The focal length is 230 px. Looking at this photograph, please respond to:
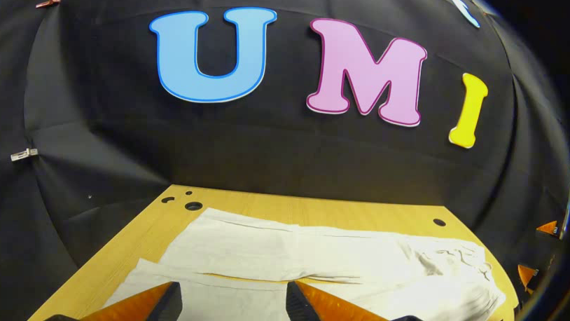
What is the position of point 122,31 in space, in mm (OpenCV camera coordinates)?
(-411, -438, 403)

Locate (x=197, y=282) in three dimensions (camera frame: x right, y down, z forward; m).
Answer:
(-0.148, 0.249, 0.324)

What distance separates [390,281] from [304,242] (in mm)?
232

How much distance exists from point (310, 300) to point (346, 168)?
1.904 feet

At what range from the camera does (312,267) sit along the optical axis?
41.5cm

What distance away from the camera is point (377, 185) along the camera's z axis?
0.70m

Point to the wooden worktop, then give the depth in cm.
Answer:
(124, 258), 33.9 cm

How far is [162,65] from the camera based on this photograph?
463mm

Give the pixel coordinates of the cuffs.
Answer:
[181,265]

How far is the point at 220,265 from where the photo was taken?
38.2cm

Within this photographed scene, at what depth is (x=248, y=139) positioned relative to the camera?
24.00 inches

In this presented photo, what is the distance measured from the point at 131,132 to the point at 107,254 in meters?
0.42

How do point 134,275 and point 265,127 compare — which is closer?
point 134,275

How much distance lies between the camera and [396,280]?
375 mm

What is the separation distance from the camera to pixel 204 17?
1.411 ft

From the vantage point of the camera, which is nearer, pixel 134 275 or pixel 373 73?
pixel 134 275

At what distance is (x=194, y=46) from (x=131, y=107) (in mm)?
273

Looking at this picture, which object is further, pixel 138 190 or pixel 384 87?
pixel 138 190

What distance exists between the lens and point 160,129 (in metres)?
0.57
